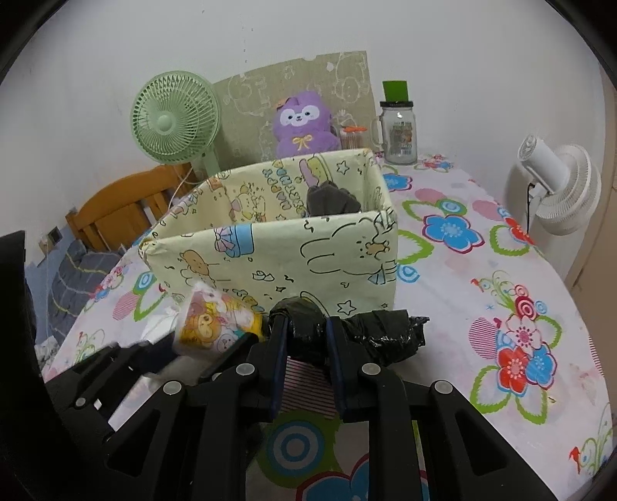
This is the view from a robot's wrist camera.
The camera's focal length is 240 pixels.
(1) What is the distance between the spot at pixel (461, 258) and the flowered table at (455, 239), measured point to point in centimetres?
Solution: 3.3 cm
(2) Depth comparison between the spot at pixel (393, 351) and the flowered table at (455, 239): which is farther?
Solution: the flowered table at (455, 239)
(3) Find the depth of the spot at pixel (444, 357). Report lengths in centimetres.
Solution: 14.3 cm
